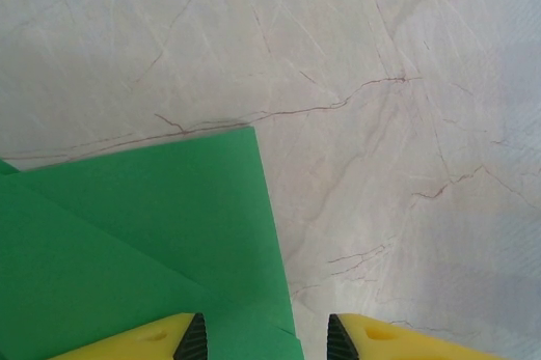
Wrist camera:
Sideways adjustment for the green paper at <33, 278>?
Left 4.2 cm.
